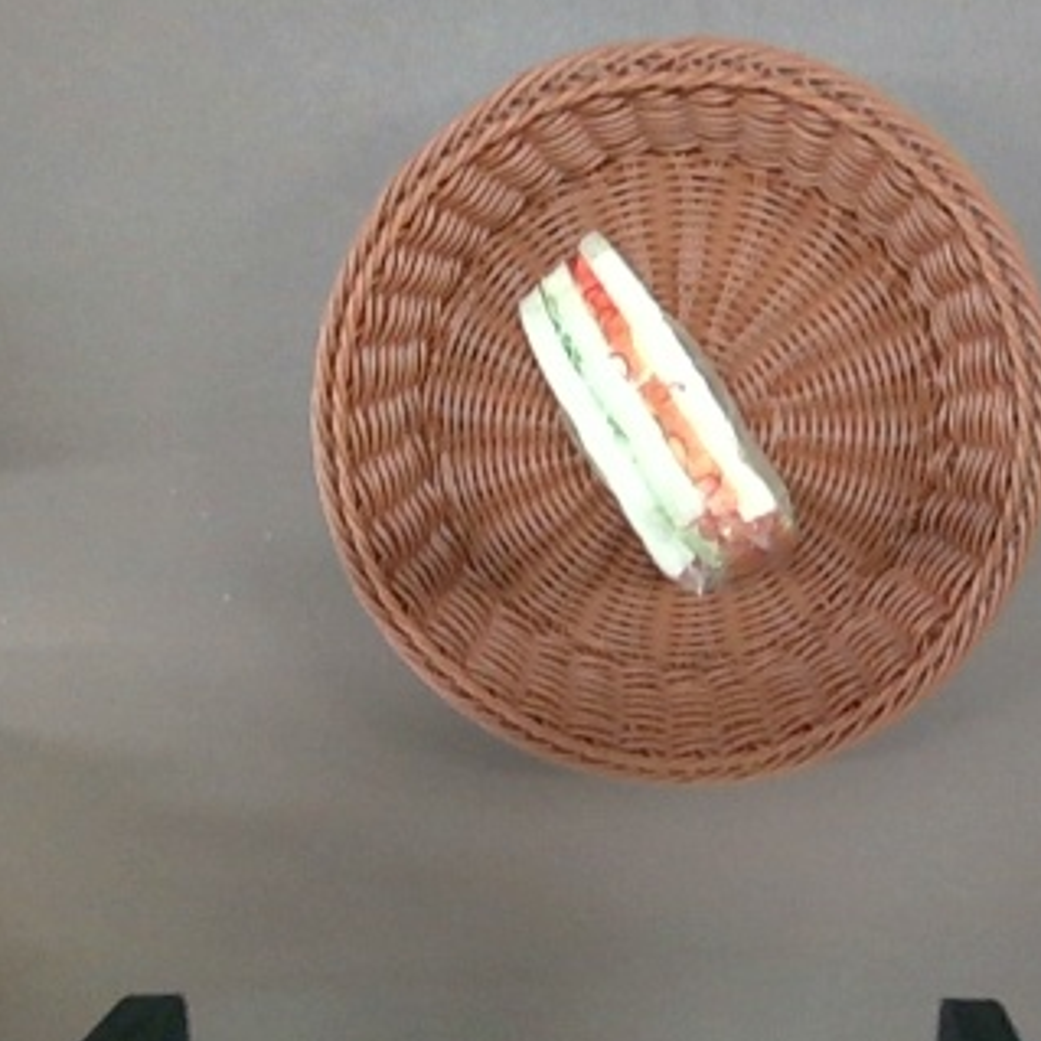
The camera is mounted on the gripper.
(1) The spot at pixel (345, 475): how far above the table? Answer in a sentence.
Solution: Relative to the table, the height of the spot at pixel (345, 475) is 6 cm.
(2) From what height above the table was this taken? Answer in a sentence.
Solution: The camera is 55 cm above the table.
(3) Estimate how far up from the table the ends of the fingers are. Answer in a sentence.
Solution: To bring its tips level with the table, the hand must descend 41 cm.
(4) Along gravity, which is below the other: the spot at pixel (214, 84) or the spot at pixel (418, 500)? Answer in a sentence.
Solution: Of the spot at pixel (214, 84) and the spot at pixel (418, 500), the spot at pixel (214, 84) is lower.
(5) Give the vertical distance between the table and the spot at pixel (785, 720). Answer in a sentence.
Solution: Measured up from the table, the spot at pixel (785, 720) is at 4 cm.
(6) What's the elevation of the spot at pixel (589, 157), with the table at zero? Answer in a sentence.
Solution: The spot at pixel (589, 157) is 2 cm above the table.
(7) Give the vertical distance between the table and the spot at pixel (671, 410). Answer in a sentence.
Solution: Measured up from the table, the spot at pixel (671, 410) is at 10 cm.
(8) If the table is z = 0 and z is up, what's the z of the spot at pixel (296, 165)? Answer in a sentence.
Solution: Relative to the table, the height of the spot at pixel (296, 165) is 0 cm.
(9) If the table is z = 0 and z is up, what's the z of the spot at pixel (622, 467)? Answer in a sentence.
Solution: The spot at pixel (622, 467) is 10 cm above the table.
